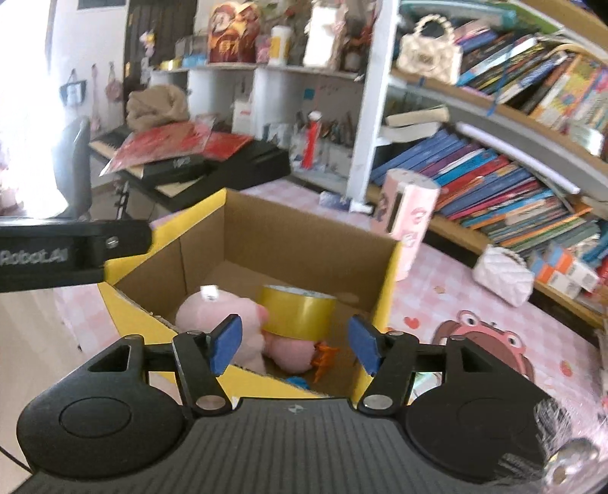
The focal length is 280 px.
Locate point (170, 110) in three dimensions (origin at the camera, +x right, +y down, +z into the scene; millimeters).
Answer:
(-480, -552, 923)

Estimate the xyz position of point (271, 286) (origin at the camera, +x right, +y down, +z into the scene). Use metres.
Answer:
(-0.024, 0.035, 0.288)

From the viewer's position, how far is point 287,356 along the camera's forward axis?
26.0 centimetres

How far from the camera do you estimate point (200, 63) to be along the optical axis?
2.878 feet

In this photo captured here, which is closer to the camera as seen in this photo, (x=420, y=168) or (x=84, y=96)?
(x=420, y=168)

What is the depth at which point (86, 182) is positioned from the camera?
1.105 metres

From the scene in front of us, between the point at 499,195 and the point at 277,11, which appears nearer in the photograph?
the point at 499,195

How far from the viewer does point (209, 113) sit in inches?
41.99

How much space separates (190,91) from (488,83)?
102.4 centimetres

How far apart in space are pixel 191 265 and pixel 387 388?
0.321m

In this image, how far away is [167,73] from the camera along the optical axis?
3.498ft

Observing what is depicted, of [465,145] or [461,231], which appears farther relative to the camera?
[461,231]

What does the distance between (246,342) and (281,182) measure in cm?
56.6

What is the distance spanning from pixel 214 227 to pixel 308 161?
37.8 centimetres

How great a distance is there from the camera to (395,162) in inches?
24.25

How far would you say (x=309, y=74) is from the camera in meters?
0.870

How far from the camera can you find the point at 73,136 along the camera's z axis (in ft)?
3.236

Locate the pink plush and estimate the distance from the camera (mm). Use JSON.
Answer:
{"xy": [213, 315], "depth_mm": 205}

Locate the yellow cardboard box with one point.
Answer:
[384, 288]
